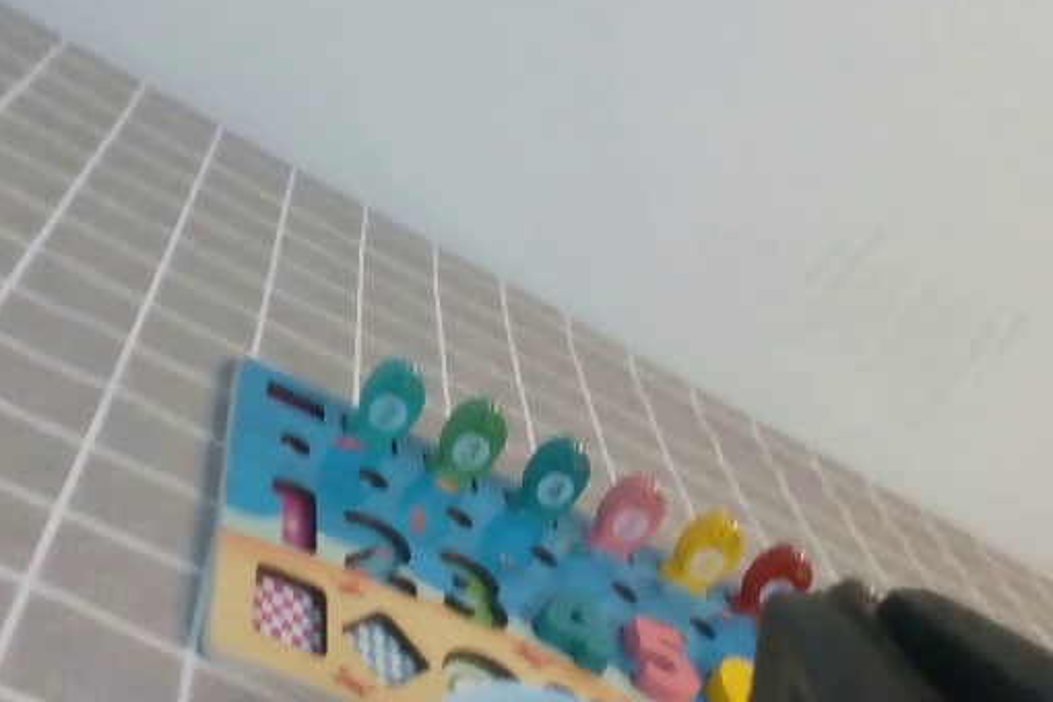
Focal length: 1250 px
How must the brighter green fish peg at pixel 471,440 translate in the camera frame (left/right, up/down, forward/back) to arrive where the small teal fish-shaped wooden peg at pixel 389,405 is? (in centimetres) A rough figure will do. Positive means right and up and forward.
(-3, 1, -1)
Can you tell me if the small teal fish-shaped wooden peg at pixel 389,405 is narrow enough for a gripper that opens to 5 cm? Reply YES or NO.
YES
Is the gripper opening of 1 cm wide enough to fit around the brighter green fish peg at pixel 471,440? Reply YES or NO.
NO
